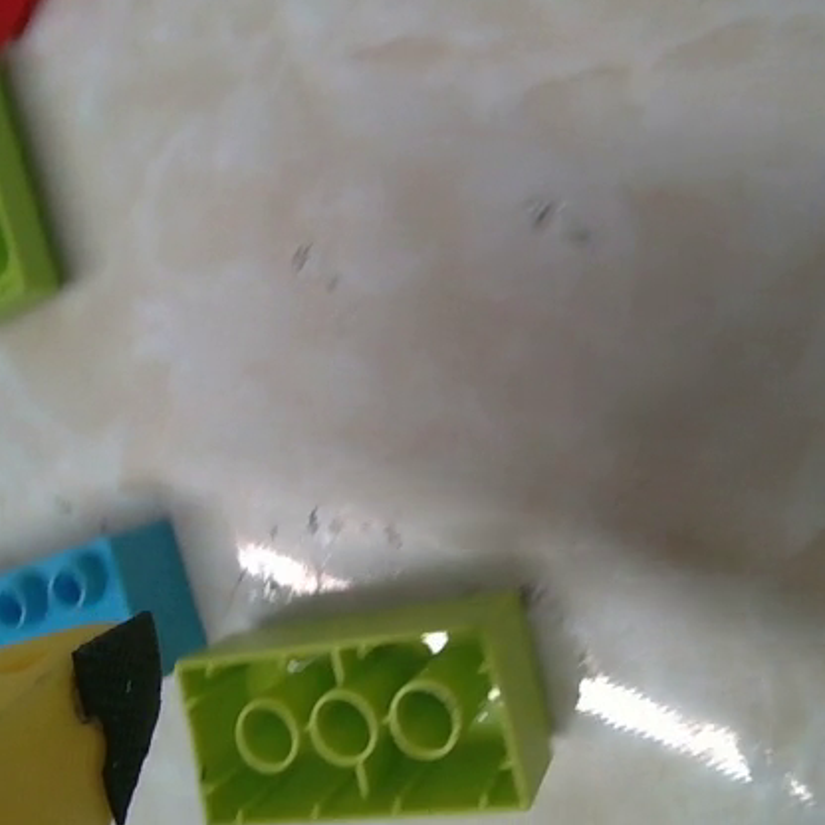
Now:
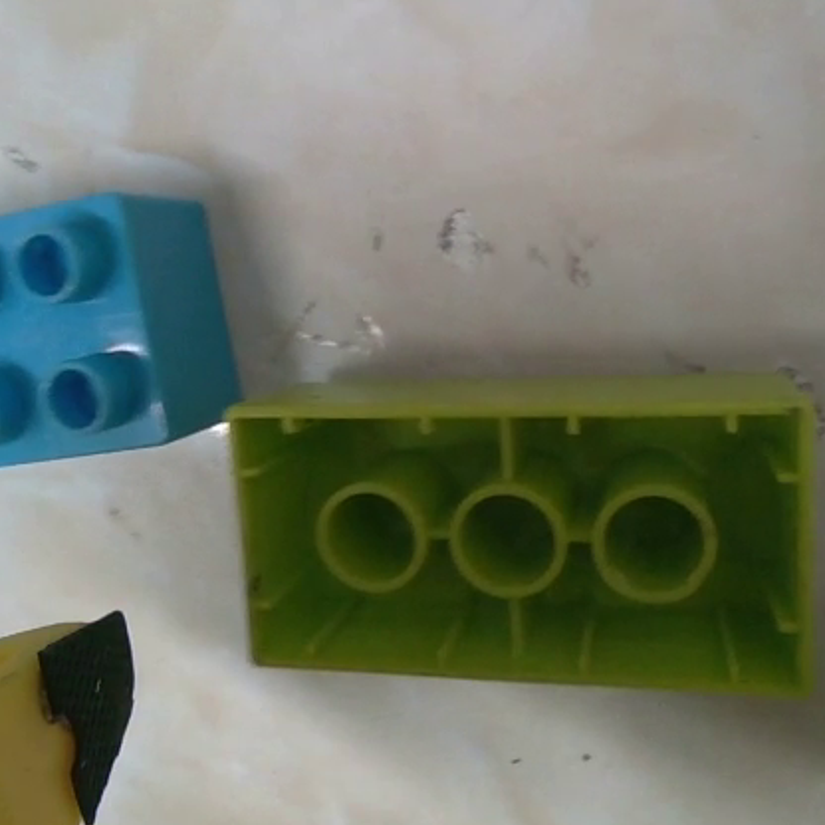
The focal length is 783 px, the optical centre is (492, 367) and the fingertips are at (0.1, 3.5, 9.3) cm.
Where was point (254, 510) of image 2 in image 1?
[197, 727]
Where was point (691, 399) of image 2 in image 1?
[422, 628]
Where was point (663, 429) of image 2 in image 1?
[416, 647]
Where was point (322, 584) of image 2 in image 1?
[252, 770]
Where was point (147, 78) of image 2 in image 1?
[130, 447]
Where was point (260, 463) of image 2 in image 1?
[197, 696]
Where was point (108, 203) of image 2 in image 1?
[101, 542]
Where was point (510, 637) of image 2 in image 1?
[359, 792]
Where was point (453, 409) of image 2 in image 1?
[303, 648]
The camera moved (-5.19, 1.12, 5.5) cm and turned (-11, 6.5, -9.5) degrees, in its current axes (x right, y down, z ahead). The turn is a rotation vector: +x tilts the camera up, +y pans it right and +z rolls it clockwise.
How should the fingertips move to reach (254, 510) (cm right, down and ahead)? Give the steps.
Match in image 1: (197, 727)
Lens distortion: small
Corrected for the turn = (197, 727) rotated by (11, -6.5, 9.5) degrees = (69, 513)
Parallax in x = 69 - 254 = -185 px
Pixels from centre = 69 - 492 = -423 px
Depth = (focal length · move right - pixels from centre · move ahead) / parallax = (783 · (-5.19) - (-423) · 5.5) / (-185) = (-4063.77 - (-2326.5)) / (-185) = -1737.27 / (-185) = 9.4 cm
Right of the camera = (x - centre x) · depth / focal length = (254 - 492) · 9.4 / 783 = -2.9 cm
Down from the camera = (y - centre y) · depth / focal length = (510 - 367) · 9.4 / 783 = 1.7 cm
From the fingertips = (right, down, depth) - fingertips = (-2.9, 1.7, 9.4) - (0.1, 3.5, 9.3) = (-3.0, -1.8, 0.1) cm
Would closing now pinch that exact spot? maybe
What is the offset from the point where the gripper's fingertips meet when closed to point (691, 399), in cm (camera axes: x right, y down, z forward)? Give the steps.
Match in image 1: (422, 628)
Lens distortion: small
Corrected for the turn = (422, 628) rotated by (11, -6.5, 9.5) degrees = (307, 451)
Parallax in x = 307 - 691 = -384 px
Pixels from centre = 307 - 492 = -185 px
Depth = (focal length · move right - pixels from centre · move ahead) / parallax = (783 · (-5.19) - (-185) · 5.5) / (-384) = (-4063.77 - (-1017.5)) / (-384) = -3046.27 / (-384) = 7.9 cm
Right of the camera = (x - centre x) · depth / focal length = (691 - 492) · 7.9 / 783 = 2.0 cm
Down from the camera = (y - centre y) · depth / focal length = (399 - 367) · 7.9 / 783 = 0.3 cm
From the fingertips = (right, down, depth) - fingertips = (2.0, 0.3, 7.9) - (0.1, 3.5, 9.3) = (1.9, -3.2, -1.4) cm
Would closing now pinch that exact spot? no
